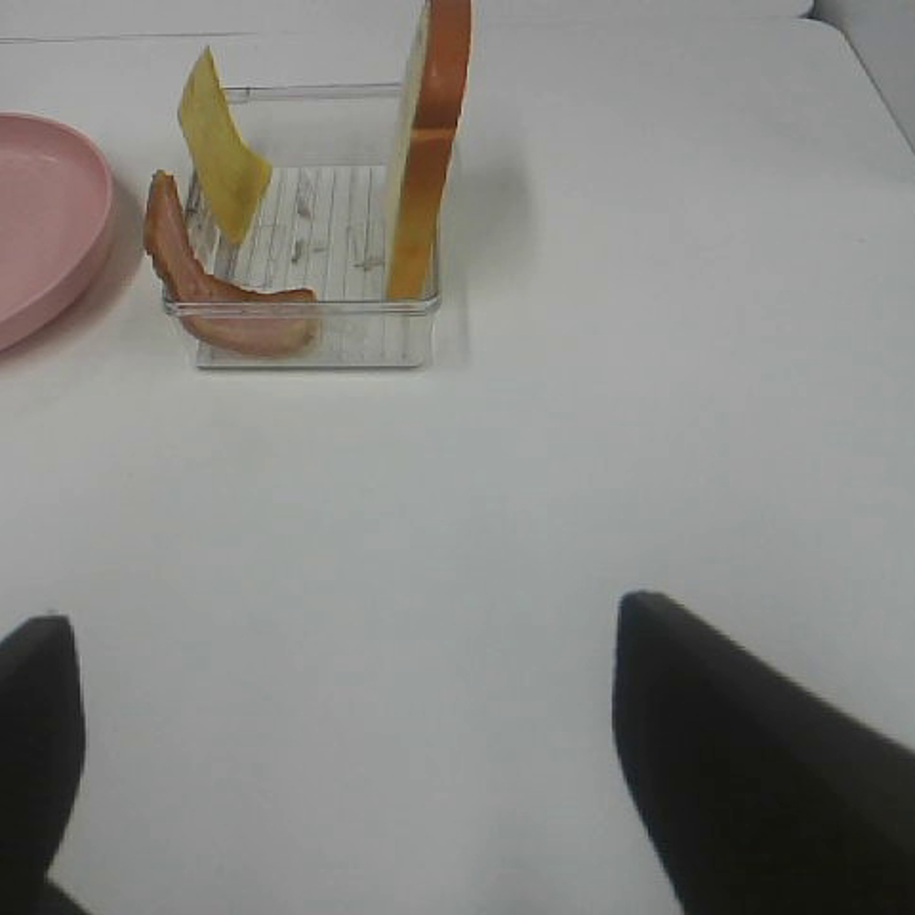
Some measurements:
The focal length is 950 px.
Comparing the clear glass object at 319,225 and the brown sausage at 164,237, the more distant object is the clear glass object.
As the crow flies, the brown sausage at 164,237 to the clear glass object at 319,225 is 13 cm.
